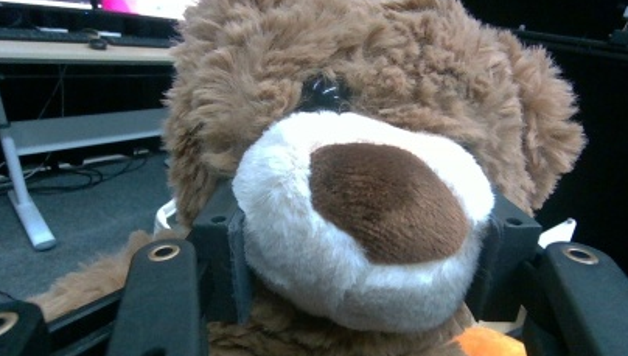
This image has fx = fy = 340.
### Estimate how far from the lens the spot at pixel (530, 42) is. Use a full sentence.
The spot at pixel (530, 42) appears at a camera distance of 1.052 m.

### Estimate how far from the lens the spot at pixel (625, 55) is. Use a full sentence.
The spot at pixel (625, 55) appears at a camera distance of 0.912 m.

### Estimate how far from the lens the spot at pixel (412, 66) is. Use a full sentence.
The spot at pixel (412, 66) appears at a camera distance of 0.091 m.

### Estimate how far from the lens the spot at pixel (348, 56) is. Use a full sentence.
The spot at pixel (348, 56) appears at a camera distance of 0.092 m.

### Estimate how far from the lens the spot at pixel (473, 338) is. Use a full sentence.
The spot at pixel (473, 338) appears at a camera distance of 0.335 m.

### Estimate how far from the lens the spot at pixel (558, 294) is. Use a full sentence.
The spot at pixel (558, 294) appears at a camera distance of 0.062 m.

